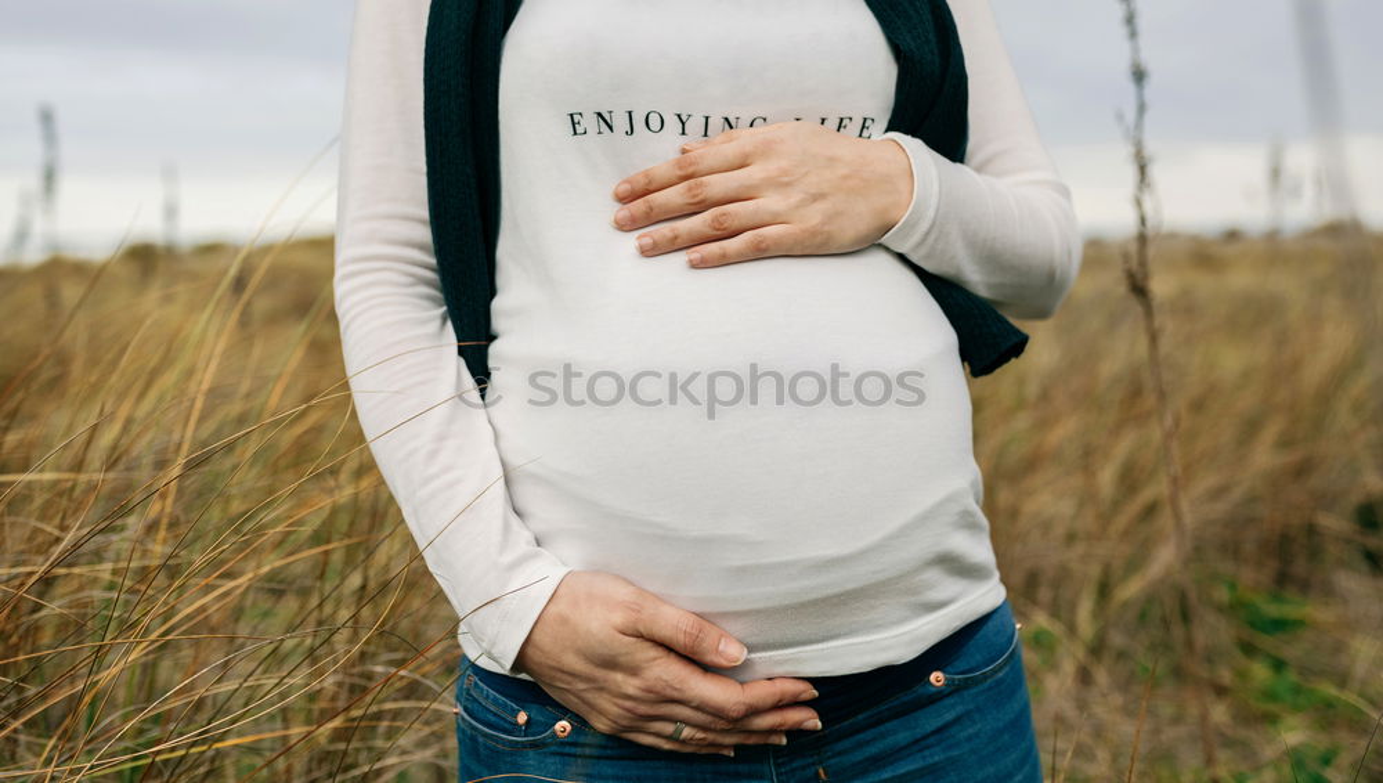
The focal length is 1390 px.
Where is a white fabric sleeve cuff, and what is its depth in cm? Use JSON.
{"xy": [921, 197], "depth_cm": 84.5}
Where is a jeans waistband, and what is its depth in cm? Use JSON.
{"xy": [829, 685], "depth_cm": 80.0}
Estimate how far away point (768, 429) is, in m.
0.79
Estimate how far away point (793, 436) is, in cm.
79.3
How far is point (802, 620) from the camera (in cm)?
78.9
